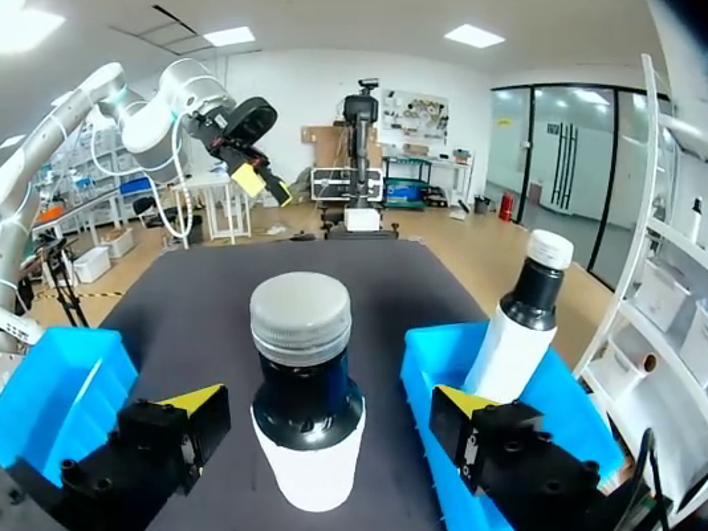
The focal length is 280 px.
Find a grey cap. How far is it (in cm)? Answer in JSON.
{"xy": [300, 310], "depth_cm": 9.9}
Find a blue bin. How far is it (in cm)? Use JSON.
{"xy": [442, 352], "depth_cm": 30.0}
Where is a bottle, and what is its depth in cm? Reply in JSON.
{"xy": [521, 330], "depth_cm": 19.3}
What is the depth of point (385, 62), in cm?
309.4
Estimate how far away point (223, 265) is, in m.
0.56
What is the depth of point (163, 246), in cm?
253.0
